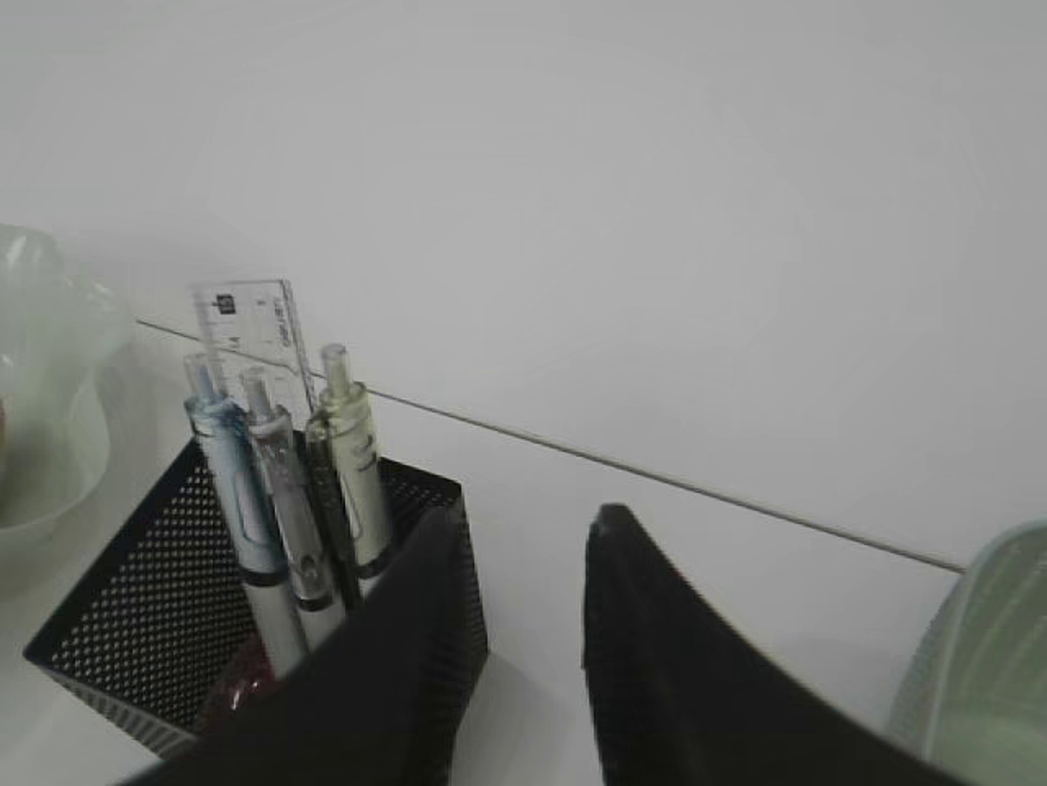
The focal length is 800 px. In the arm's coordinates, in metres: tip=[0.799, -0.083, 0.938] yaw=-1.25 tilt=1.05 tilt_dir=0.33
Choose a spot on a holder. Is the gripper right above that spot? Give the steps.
Holder: pixel (442, 549)
Spot straight below the gripper: (523, 748)
Gap right in the image ≈ -0.009 m
Gap up in the image ≈ -0.011 m (as if seen from straight overhead; perspective puts the point's pixel above the landing spot)
Image right, in the arm's axes = (cos(yaw), sin(yaw)) = (cos(-1.25), sin(-1.25)) = (0.315, -0.949)
Image up, in the arm's axes = (-sin(yaw), cos(yaw)) = (0.949, 0.315)
Move = gap right × image right + gap up × image up = -0.009 × (0.315, -0.949) + (-0.011) × (0.949, 0.315) = (-0.013, 0.005) m
New position = tip + move = (0.799, -0.083) + (-0.013, 0.005) = (0.786, -0.078) m
Distance to move = √((-0.013)² + 0.005²) = 0.014 m
Lined up (within 0.02 m)? 0.014 < 0.02, so yes
